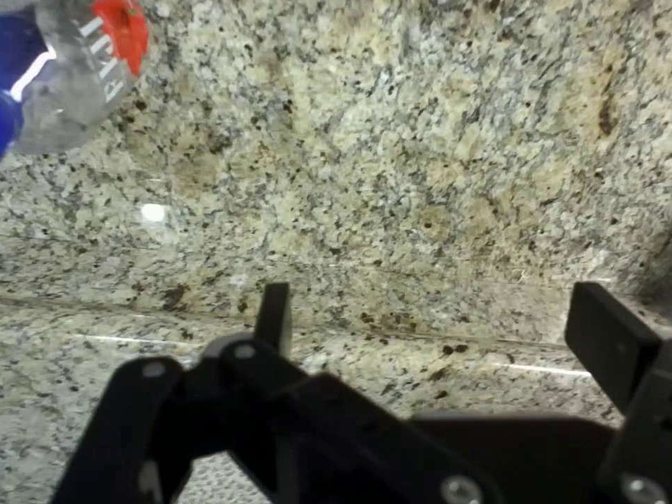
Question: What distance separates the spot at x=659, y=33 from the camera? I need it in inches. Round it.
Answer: 14

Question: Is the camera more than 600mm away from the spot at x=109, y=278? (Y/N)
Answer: N.

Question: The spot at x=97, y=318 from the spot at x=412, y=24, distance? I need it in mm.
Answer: 299

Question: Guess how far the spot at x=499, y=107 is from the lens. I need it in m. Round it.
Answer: 0.38

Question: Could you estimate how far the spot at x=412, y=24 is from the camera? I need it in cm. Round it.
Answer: 35

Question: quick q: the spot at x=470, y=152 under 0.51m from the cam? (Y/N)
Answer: Y.

